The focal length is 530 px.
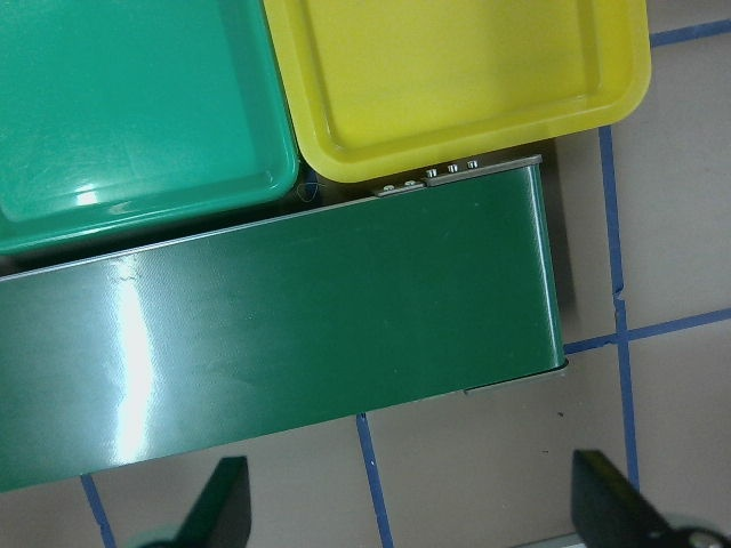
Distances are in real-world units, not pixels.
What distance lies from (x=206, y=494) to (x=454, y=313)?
0.268 metres

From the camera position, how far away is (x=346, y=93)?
40.0cm

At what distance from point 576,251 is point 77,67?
0.410m

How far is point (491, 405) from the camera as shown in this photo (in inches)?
18.50

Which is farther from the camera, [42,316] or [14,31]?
[14,31]

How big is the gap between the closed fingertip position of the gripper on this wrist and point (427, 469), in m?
0.344

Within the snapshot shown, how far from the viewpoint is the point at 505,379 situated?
1.263 feet

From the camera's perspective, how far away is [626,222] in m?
0.441

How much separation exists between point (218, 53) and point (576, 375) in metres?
0.394

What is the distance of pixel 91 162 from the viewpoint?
1.308ft

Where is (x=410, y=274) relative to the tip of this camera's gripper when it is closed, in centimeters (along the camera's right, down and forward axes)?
(1.7, -5.7, 20.4)

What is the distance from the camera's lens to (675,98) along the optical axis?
1.378ft

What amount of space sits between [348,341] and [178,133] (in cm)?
20.2

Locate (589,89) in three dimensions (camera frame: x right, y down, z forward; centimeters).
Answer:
(17.2, -14.3, 41.1)

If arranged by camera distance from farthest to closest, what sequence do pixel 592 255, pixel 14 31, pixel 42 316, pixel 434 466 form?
pixel 434 466, pixel 592 255, pixel 14 31, pixel 42 316

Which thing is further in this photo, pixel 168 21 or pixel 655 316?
pixel 655 316

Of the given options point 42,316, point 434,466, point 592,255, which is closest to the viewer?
point 42,316

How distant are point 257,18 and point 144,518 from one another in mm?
425

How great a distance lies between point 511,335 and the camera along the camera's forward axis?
0.379 m

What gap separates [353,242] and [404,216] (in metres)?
0.039

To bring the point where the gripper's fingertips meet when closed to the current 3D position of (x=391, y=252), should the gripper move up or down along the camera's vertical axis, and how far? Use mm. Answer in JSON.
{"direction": "up", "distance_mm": 72}

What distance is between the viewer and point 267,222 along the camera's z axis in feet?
1.152

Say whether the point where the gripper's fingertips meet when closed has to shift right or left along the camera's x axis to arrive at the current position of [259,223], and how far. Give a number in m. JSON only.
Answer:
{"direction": "left", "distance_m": 0.083}

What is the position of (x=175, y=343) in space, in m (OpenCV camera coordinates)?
(-0.131, 0.047, 0.362)

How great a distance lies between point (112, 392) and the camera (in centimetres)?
36.6

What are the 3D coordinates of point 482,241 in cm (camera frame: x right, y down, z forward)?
(7.8, -2.2, 36.3)

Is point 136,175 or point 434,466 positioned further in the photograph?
point 434,466
